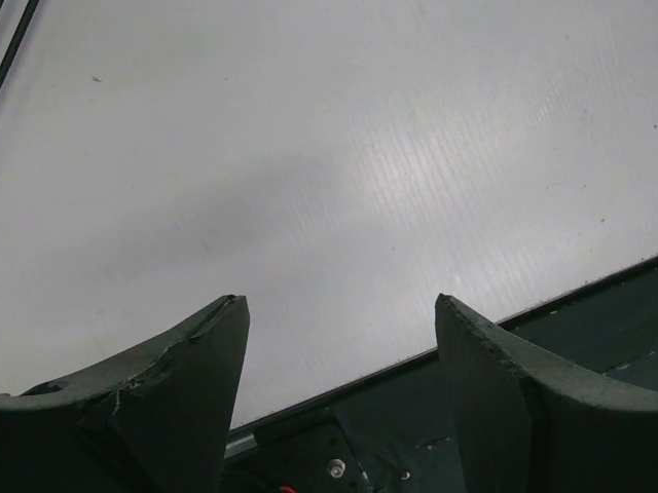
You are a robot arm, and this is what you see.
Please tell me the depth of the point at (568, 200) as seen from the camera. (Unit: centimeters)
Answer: 31.8 centimeters
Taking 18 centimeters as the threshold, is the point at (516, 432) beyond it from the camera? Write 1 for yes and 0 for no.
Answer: 0
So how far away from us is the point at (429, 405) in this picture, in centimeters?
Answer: 34.0 centimeters
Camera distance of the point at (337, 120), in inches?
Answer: 12.3 inches
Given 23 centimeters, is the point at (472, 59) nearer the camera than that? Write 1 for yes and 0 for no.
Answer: 0
